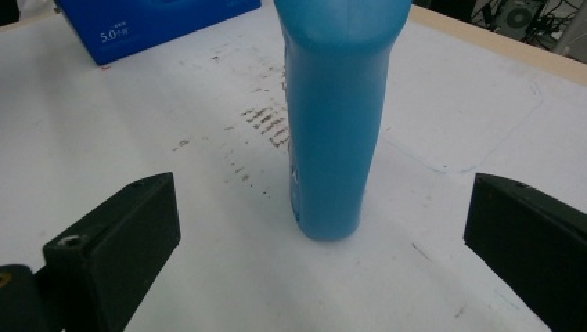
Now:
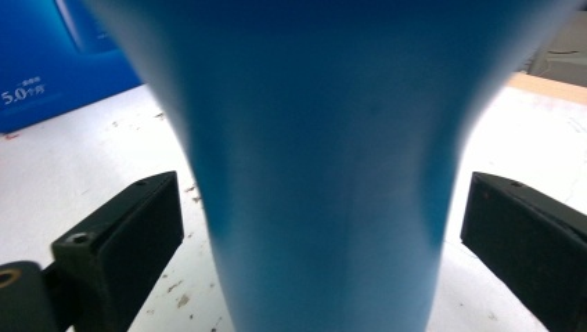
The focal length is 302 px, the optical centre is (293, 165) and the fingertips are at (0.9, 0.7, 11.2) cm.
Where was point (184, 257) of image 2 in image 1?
[244, 154]
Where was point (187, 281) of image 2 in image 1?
[247, 168]
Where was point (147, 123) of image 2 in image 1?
[206, 64]
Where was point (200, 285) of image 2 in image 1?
[255, 170]
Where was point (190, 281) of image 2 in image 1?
[248, 168]
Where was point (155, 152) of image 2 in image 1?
[214, 87]
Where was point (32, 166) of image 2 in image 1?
[123, 92]
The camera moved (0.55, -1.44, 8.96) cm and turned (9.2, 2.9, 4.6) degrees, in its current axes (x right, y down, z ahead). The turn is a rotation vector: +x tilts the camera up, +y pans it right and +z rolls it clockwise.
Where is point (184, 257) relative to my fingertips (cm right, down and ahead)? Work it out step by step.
Same point in image 1: (244, 154)
Lens distortion: small
With the camera's turn undone = (244, 154) rotated by (-9.2, -2.9, -4.6) degrees = (229, 207)
Disparity in y = 207 - 257 = -50 px
Pixels from centre = 207 - 165 = 42 px
Depth = (focal length * move down - pixels from centre * move ahead) / disparity = (302 * (-1.44) - 42 * 8.96) / (-50) = (-434.88 - 376.32) / (-50) = -811.2 / (-50) = 16.2 cm
Right of the camera = (x - centre x) * depth / focal length = (184 - 293) * 16.2 / 302 = -5.8 cm
Down from the camera = (y - centre y) * depth / focal length = (257 - 165) * 16.2 / 302 = 4.9 cm
From the fingertips = (right, down, depth) - fingertips = (-5.8, 4.9, 16.2) - (0.9, 0.7, 11.2) = (-6.7, 4.2, 5.0) cm
Between the fingers? no
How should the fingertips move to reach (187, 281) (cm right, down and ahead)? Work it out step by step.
Same point in image 1: (247, 168)
Lens distortion: small
With the camera's turn undone = (247, 168) rotated by (-9.2, -2.9, -4.6) degrees = (233, 222)
Disparity in y = 222 - 281 = -59 px
Pixels from centre = 222 - 165 = 57 px
Depth = (focal length * move down - pixels from centre * move ahead) / disparity = (302 * (-1.44) - 57 * 8.96) / (-59) = (-434.88 - 510.72) / (-59) = -945.6 / (-59) = 16.0 cm
Right of the camera = (x - centre x) * depth / focal length = (187 - 293) * 16.0 / 302 = -5.6 cm
Down from the camera = (y - centre y) * depth / focal length = (281 - 165) * 16.0 / 302 = 6.1 cm
From the fingertips = (right, down, depth) - fingertips = (-5.6, 6.1, 16.0) - (0.9, 0.7, 11.2) = (-6.5, 5.4, 4.8) cm
Between the fingers? no
